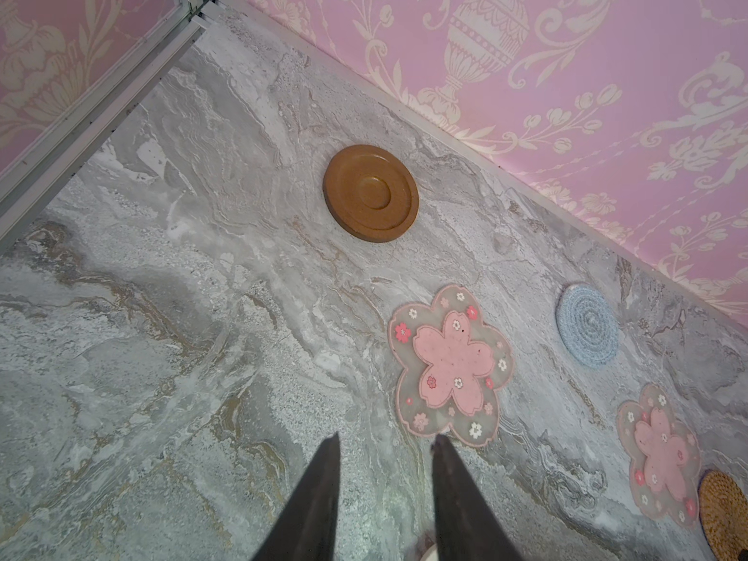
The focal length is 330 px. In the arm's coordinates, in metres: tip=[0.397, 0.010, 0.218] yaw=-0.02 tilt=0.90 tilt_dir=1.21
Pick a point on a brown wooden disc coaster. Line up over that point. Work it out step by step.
Brown wooden disc coaster: at (370, 193)
Going straight down, the gripper lands at: (288, 418)
Error right in the picture ≈ 0.067 m
Error up in the picture ≈ 0.214 m
Picture right, in the arm's axes = (cos(yaw), sin(yaw)) = (cos(-0.02), sin(-0.02)) = (1.000, -0.020)
Picture up, in the arm's axes = (-sin(yaw), cos(yaw)) = (0.020, 1.000)
Move = error right × picture right + error up × picture up = 0.067 × (1.000, -0.020) + 0.214 × (0.020, 1.000) = (0.071, 0.213) m
Target = tip + move = (0.397, 0.010) + (0.071, 0.213) = (0.468, 0.223) m
Length of the move = √(0.071² + 0.213²) = 0.225 m
Lined up before moving (within 0.02 m)? 0.225 ≥ 0.02, so no
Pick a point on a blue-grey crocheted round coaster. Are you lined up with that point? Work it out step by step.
Blue-grey crocheted round coaster: at (589, 326)
Going straight down, the gripper lands at: (288, 418)
Error right in the picture ≈ 0.377 m
Error up in the picture ≈ 0.097 m
Picture right, in the arm's axes = (cos(yaw), sin(yaw)) = (cos(-0.02), sin(-0.02)) = (1.000, -0.020)
Picture up, in the arm's axes = (-sin(yaw), cos(yaw)) = (0.020, 1.000)
Move = error right × picture right + error up × picture up = 0.377 × (1.000, -0.020) + 0.097 × (0.020, 1.000) = (0.379, 0.089) m
Target = tip + move = (0.397, 0.010) + (0.379, 0.089) = (0.776, 0.099) m
Length of the move = √(0.379² + 0.089²) = 0.389 m
Lined up (within 0.02 m)? 0.389 ≥ 0.02, so no
